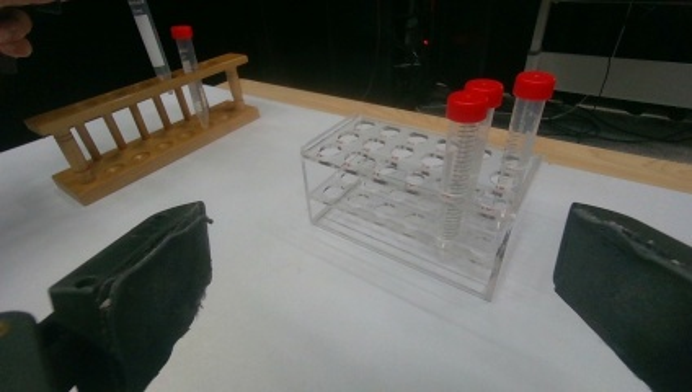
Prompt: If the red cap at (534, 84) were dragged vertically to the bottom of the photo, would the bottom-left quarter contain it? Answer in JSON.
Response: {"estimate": "no"}

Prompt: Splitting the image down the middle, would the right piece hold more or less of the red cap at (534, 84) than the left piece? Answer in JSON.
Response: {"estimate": "more"}

